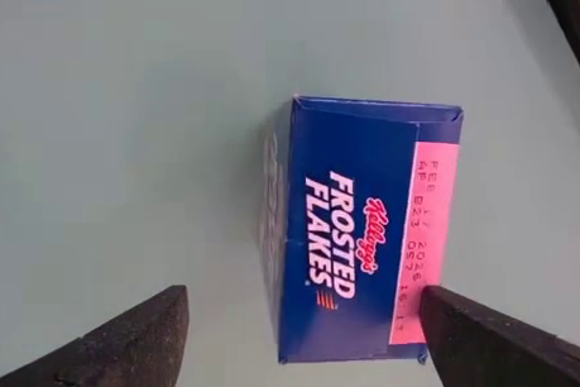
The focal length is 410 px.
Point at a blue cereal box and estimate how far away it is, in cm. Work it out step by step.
Location: (359, 153)
Opposite edges: (348, 360), (365, 100)
Size in the image = sqrt((365 - 348)**2 + (360 - 100)**2) = 261 px
True size ~ 6.9 cm
Depth = focal length * true size / size in the image = 410 * 6.9 / 261 = 10.8 cm
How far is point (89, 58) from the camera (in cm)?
20.6
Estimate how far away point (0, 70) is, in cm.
20.6
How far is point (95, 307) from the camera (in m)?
0.23
